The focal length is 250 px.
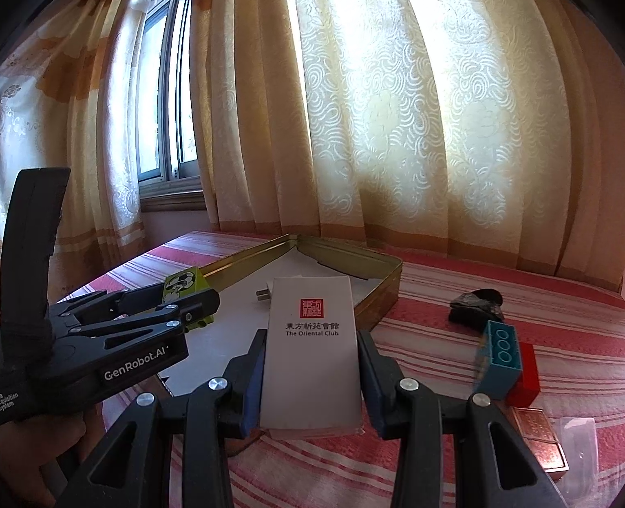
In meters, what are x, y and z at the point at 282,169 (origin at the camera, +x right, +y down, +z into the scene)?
(-0.060, -0.171, 0.484)

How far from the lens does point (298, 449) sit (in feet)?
0.438

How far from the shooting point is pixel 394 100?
0.357m

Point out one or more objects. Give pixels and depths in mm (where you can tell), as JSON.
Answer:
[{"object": "teal brick", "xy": [498, 358], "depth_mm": 148}, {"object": "white box", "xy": [312, 350], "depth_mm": 100}, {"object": "copper-coloured flat box", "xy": [539, 439]}, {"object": "green block", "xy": [182, 282], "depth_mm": 174}, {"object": "red-and-white striped cloth", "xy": [512, 301], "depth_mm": 279}, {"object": "red brick", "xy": [526, 374]}]

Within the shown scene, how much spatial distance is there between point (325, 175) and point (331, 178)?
0.043 ft

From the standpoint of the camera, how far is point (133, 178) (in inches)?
29.65

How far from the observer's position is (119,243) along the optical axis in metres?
0.740

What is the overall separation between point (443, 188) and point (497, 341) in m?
0.288

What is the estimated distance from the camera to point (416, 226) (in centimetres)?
43.0

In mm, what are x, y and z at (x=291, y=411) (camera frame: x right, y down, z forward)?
(-8, 59, 81)

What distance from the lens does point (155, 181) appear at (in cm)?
85.2

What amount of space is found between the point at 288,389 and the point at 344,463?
3.78 inches

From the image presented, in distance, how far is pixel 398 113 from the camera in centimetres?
36.2

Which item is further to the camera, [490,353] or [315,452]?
[490,353]

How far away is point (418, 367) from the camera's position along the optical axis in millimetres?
200

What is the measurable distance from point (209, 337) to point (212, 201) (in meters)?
0.465

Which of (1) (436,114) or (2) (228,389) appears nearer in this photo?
(2) (228,389)

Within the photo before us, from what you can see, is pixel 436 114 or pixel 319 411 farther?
pixel 436 114
